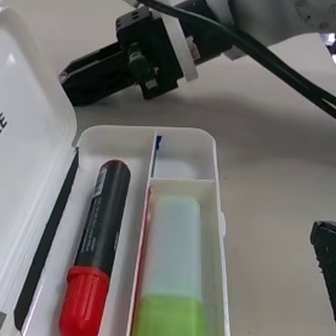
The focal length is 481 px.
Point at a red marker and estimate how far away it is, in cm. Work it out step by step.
Location: (93, 256)
Opposite edges: (77, 250), (114, 257)
Apparent span = sqrt((114 - 77)^2 + (257 - 250)^2) = 38 px
Physical span: about 1.7 cm
Distance from the camera = focal length * physical span / apparent span = 481 * 1.7 / 38 = 21.5 cm
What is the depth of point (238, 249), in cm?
22.8
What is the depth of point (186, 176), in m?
0.276
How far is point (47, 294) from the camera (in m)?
0.205
